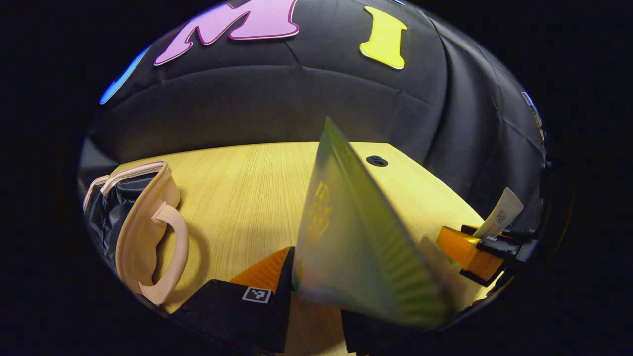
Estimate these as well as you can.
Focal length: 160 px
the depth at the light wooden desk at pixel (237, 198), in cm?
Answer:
About 22.5 cm
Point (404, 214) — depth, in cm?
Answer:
About 21.7 cm
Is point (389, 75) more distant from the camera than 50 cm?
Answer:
No
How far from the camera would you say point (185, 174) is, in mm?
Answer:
About 261 mm
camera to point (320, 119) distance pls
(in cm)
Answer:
About 37.4 cm
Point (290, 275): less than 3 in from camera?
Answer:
No
